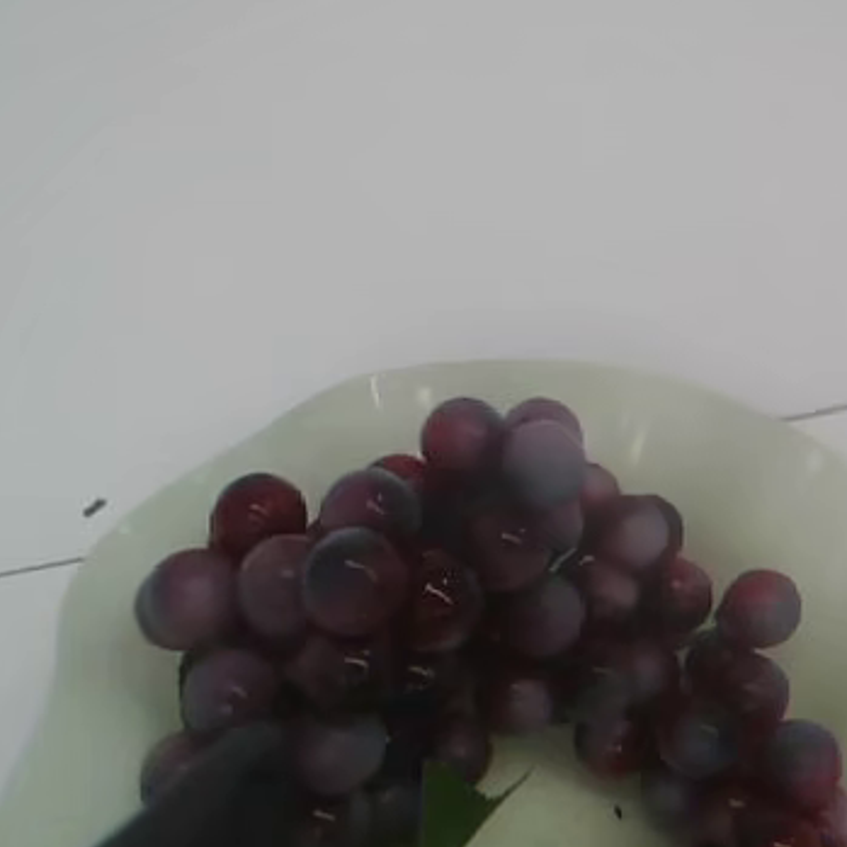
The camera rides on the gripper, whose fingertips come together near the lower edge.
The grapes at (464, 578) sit 102 mm from the gripper's fingertips.
